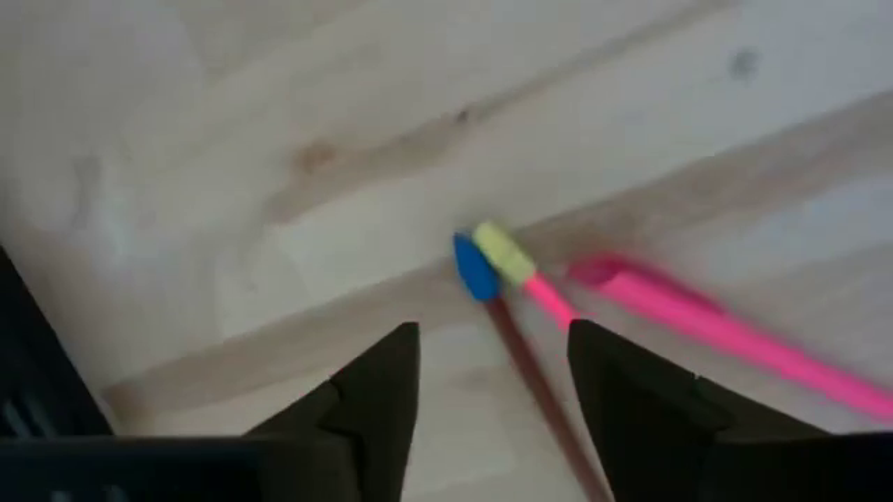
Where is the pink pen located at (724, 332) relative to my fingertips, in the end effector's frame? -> Right 8.2 centimeters, then down 2.1 centimeters, then forward 3.7 centimeters.
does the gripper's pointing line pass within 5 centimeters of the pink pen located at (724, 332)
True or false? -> False.
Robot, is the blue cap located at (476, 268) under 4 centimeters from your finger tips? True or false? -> False.
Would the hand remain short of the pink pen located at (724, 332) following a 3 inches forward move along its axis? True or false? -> False.
